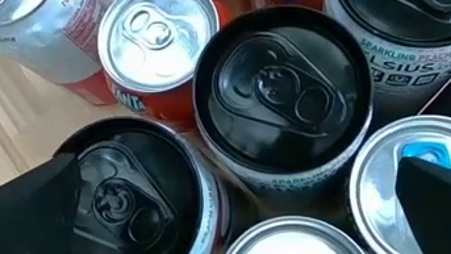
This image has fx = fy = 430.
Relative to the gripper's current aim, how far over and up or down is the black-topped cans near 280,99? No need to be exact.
11 millimetres to the right and 9 millimetres up

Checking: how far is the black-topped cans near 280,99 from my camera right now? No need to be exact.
Around 131 millimetres

